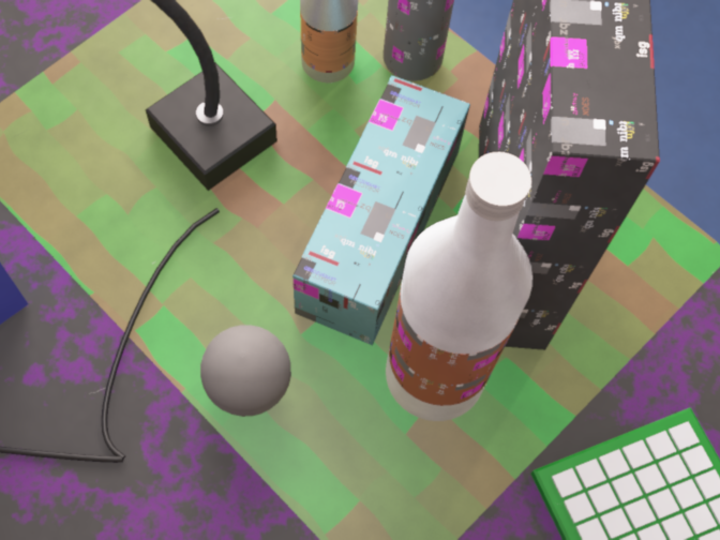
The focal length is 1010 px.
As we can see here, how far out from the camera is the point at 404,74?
87.6 centimetres

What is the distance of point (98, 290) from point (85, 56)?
0.750 feet

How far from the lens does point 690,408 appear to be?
2.498 ft

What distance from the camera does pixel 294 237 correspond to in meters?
0.821

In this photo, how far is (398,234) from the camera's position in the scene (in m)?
0.742

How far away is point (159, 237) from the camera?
816 millimetres

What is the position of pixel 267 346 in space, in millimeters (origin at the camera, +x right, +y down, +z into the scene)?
(-66, 54, 717)

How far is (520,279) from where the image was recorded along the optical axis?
585 mm

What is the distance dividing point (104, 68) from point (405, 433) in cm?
41.6

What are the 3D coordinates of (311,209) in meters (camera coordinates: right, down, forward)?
(-0.040, -0.050, 0.832)

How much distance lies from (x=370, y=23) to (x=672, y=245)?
32.7 centimetres

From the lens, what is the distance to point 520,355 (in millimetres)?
787

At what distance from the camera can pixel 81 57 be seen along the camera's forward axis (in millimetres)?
886

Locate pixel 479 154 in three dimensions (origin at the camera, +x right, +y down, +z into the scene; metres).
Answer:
(0.100, -0.096, 0.851)

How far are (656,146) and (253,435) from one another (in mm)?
371

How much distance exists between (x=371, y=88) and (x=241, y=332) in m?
0.277

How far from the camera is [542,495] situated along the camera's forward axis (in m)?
0.737

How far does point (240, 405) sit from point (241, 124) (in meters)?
0.244
